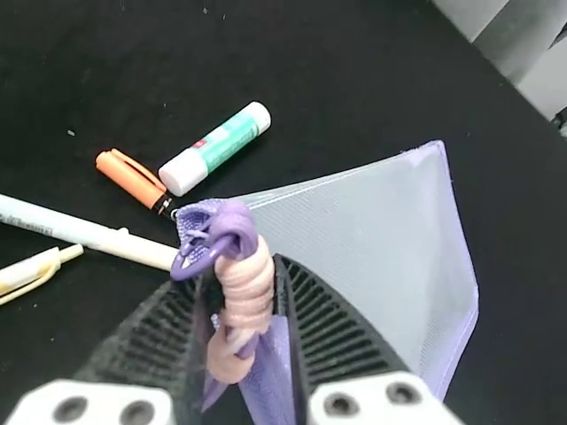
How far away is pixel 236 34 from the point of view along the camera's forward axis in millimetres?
316

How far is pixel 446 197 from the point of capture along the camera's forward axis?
31.4cm

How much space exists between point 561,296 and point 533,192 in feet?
0.296

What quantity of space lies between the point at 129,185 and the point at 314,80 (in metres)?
0.172

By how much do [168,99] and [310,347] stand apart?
0.223 m

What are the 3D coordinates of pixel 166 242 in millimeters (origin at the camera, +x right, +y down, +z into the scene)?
(-65, 19, 231)

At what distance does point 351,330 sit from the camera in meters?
0.096

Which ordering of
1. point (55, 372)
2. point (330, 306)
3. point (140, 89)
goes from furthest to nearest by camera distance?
1. point (140, 89)
2. point (55, 372)
3. point (330, 306)

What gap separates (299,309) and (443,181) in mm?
252

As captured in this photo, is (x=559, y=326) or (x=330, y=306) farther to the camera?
(x=559, y=326)

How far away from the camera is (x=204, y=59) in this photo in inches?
11.62

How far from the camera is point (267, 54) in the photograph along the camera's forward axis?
31.7 centimetres

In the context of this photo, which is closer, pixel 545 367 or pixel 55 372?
pixel 55 372

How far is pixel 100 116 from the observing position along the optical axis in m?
0.251

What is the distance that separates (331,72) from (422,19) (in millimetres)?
144

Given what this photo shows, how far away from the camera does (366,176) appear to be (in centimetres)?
29.1

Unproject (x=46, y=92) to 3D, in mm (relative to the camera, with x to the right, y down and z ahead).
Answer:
(-142, -71, 247)

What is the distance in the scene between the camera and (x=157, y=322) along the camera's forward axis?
0.097 m

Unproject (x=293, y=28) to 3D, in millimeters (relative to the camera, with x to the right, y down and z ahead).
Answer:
(12, -151, 339)

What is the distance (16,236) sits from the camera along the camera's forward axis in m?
0.208

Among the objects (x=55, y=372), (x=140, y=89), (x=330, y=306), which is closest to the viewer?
(x=330, y=306)

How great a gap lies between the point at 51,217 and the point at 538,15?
0.723 meters

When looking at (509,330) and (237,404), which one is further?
(509,330)
